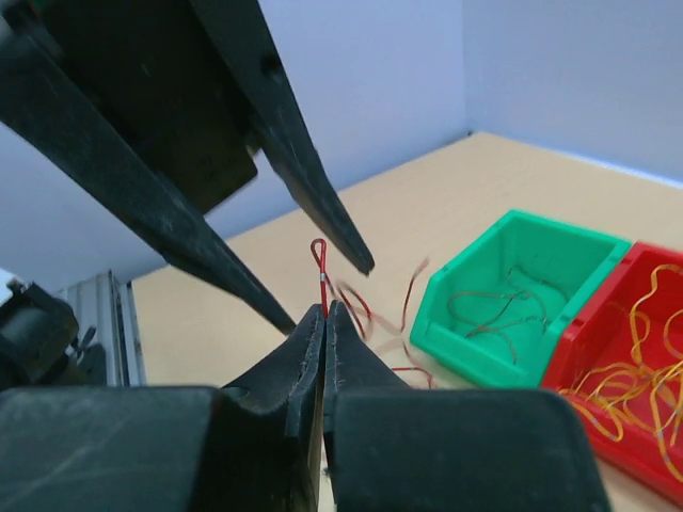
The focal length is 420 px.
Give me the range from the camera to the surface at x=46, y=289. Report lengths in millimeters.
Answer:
Its depth is about 648 mm.
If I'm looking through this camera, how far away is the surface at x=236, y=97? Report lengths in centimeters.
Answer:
14.6 cm from the camera.
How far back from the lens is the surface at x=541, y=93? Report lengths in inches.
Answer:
Close to 27.3 in.
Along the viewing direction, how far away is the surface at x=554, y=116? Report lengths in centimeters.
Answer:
69.4 cm, roughly.
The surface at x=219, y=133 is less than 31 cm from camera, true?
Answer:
yes
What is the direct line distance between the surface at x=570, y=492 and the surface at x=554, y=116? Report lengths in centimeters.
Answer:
I'd say 78.6 cm.
